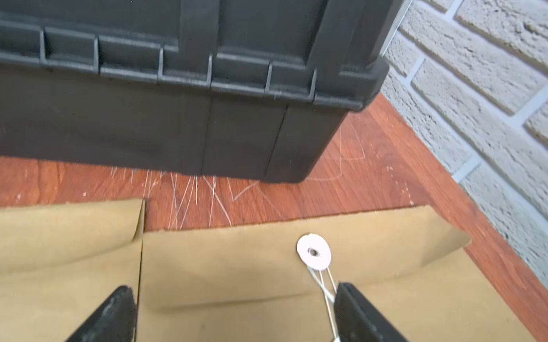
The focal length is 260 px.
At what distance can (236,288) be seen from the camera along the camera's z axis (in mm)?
165

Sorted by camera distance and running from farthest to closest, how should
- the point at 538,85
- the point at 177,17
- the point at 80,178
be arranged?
the point at 538,85 → the point at 80,178 → the point at 177,17

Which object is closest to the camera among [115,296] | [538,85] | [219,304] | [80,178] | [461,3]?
[115,296]

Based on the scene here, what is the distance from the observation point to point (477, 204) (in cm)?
35.2

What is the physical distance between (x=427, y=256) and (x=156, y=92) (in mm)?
236

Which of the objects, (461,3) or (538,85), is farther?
(461,3)

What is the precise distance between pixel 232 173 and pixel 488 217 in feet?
1.012

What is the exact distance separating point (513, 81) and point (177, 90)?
0.346 m

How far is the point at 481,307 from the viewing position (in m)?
0.222

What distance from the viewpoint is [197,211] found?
0.631 feet

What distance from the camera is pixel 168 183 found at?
0.198m

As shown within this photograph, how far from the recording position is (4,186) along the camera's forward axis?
158mm

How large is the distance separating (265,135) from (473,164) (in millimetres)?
292

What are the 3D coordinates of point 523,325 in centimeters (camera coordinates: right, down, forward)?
(17.7, 10.3, 22.6)

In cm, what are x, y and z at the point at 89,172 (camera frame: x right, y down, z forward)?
(-14.1, 0.2, 18.2)

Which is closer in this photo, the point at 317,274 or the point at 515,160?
the point at 317,274

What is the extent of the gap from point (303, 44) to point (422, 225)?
197 mm

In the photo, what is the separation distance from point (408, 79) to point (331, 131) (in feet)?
0.990

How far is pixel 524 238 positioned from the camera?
12.52 inches

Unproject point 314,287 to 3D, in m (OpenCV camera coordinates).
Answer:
(0.024, 0.071, 0.183)

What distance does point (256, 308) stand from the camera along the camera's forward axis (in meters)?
0.162

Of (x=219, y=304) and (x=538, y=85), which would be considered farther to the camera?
(x=538, y=85)

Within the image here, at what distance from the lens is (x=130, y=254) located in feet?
0.514
